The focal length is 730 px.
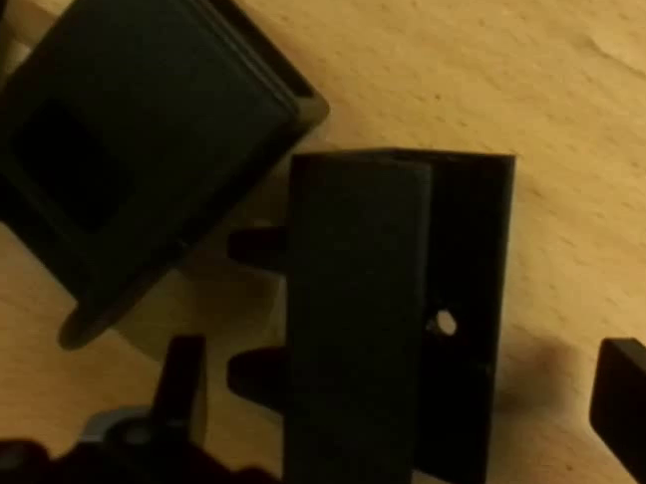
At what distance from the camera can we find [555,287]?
6.86 inches

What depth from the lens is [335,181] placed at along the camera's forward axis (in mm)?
139

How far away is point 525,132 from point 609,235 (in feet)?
0.098

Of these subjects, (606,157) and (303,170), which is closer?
(303,170)

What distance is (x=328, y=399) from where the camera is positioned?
14.8 cm

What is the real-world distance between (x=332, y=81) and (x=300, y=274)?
2.03 inches

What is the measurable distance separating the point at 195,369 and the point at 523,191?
0.085 metres

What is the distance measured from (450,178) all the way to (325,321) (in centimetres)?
4.1

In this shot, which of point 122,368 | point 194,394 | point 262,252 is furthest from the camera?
point 122,368

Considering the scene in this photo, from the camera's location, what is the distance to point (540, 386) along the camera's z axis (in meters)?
0.179

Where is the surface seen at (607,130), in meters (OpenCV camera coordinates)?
(0.062, -0.024, 0.166)

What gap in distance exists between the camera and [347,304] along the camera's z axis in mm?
142

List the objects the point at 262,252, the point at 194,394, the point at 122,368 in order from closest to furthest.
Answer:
1. the point at 194,394
2. the point at 262,252
3. the point at 122,368

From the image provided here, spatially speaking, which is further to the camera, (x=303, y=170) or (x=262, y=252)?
(x=262, y=252)

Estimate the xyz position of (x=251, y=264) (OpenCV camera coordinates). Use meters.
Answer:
(-0.017, 0.005, 0.168)

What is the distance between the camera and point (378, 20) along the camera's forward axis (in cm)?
16.8

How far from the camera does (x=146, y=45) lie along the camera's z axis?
0.132 meters

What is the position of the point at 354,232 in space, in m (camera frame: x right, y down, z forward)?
(0.006, -0.002, 0.139)

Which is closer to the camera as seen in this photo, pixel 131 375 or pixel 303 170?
pixel 303 170

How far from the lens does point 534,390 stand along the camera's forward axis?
0.588 feet

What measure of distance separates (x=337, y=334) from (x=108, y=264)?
47 mm

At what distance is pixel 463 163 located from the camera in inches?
6.13
